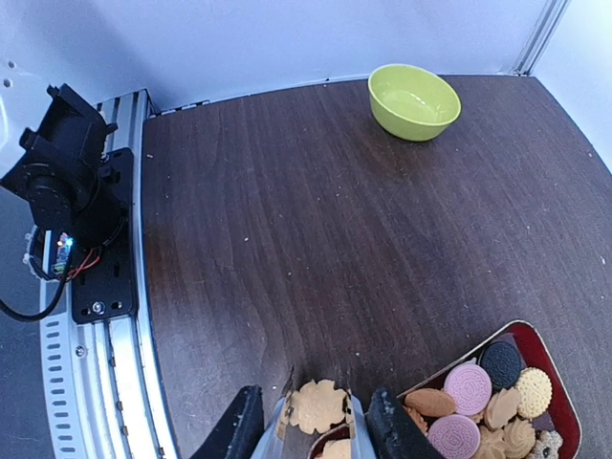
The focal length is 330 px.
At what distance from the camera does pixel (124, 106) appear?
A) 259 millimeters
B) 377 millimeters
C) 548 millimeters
B
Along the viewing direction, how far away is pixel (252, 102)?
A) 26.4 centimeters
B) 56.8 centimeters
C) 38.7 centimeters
C
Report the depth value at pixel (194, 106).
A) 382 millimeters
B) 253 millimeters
A
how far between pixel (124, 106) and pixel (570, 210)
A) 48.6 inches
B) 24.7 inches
B
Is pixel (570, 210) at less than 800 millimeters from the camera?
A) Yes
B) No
A
